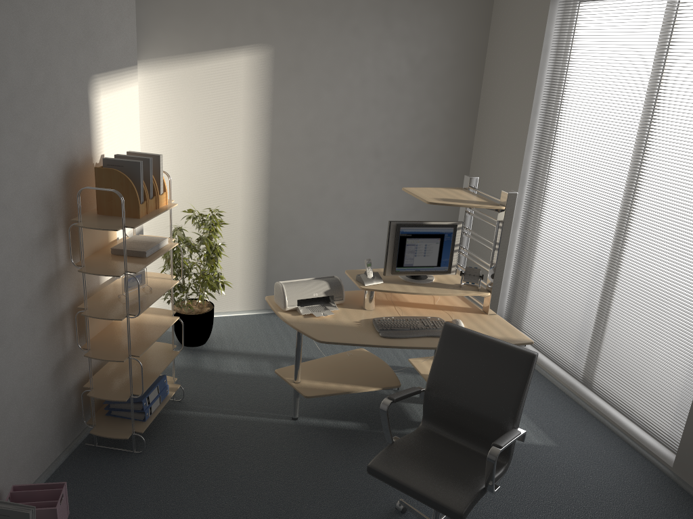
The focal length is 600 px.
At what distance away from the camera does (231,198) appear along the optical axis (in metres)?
5.09

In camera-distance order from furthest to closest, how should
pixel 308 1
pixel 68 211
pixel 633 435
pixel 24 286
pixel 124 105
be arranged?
pixel 308 1
pixel 633 435
pixel 124 105
pixel 68 211
pixel 24 286

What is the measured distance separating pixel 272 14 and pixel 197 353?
2724mm

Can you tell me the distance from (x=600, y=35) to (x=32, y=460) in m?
4.44

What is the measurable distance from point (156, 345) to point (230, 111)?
200cm

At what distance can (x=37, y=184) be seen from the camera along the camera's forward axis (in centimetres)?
293

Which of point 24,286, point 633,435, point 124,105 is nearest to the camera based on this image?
point 24,286

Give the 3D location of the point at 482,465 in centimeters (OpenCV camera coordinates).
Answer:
(65, 98, 286)

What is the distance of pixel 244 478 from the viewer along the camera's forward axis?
11.1ft

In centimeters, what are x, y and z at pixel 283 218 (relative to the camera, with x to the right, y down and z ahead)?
(-55, -36, 530)

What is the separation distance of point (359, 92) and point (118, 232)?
7.93ft

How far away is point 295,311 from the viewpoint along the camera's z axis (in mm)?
3824

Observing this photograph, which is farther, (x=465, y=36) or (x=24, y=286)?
(x=465, y=36)

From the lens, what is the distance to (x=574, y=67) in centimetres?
463

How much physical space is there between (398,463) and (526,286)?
2787mm

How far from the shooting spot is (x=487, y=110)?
544cm

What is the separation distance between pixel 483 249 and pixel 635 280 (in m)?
1.73

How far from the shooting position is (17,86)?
2705mm

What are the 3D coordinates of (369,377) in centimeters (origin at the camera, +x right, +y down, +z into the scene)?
(15, 79, 400)

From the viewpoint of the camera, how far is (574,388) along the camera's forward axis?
453 cm

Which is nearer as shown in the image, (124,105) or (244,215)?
(124,105)

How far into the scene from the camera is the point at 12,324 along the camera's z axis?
286cm
